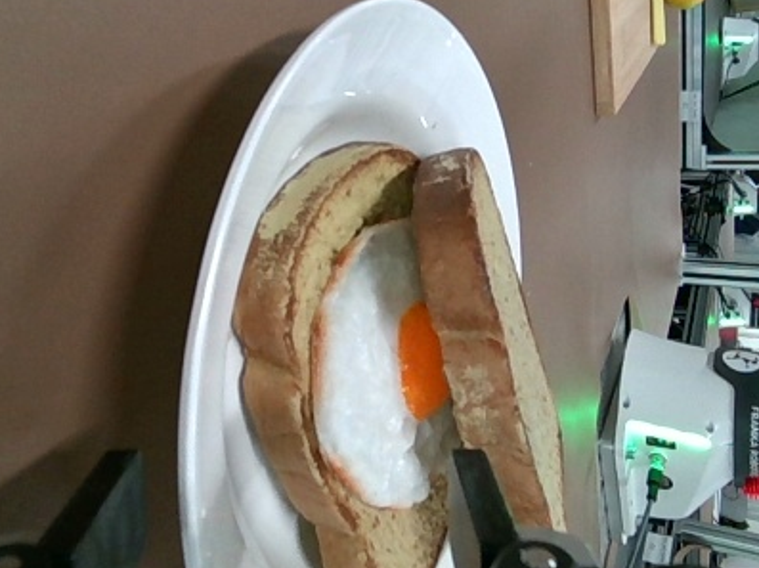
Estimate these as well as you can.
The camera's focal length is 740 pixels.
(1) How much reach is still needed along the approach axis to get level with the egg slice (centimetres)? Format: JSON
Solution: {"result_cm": 5.3}
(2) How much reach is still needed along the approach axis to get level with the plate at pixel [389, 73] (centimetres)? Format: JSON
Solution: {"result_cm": 8.9}
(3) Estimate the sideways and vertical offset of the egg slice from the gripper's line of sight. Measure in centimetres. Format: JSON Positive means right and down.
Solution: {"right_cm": 2.1, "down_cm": -0.1}
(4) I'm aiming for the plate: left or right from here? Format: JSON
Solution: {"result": "right"}
